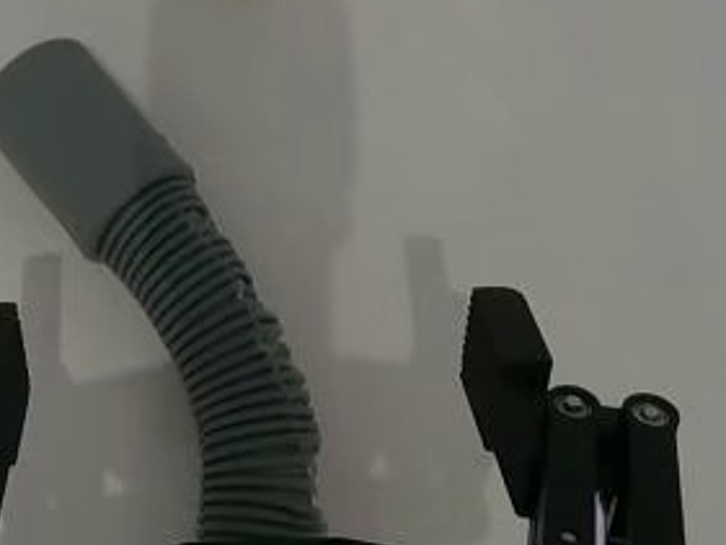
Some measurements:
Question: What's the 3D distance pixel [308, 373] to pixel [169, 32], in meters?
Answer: 0.080 meters

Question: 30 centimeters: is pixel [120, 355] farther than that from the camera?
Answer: no

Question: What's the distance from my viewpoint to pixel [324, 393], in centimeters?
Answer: 19.5 centimeters

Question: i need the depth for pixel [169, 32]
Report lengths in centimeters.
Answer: 21.5 centimeters

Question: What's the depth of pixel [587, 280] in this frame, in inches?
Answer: 8.3 inches

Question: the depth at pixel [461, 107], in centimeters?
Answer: 22.0 centimeters

